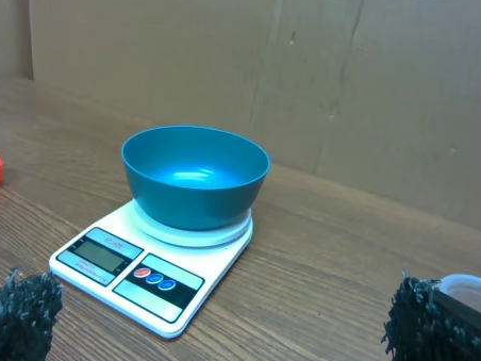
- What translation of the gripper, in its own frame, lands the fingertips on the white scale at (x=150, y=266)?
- Left by 78 mm / down by 156 mm / forward by 193 mm
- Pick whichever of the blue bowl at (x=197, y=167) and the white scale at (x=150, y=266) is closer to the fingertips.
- The white scale
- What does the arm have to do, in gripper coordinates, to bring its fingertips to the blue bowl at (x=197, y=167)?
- Left by 46 mm / down by 125 mm / forward by 358 mm
